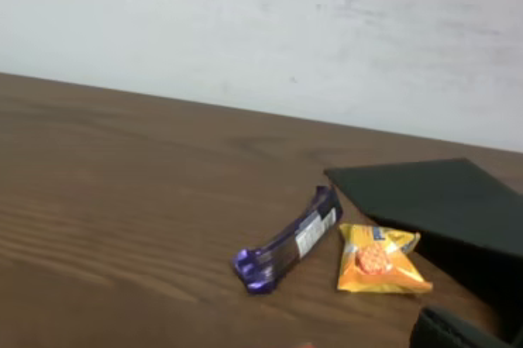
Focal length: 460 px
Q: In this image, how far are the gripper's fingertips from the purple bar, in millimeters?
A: I'd put it at 259mm.
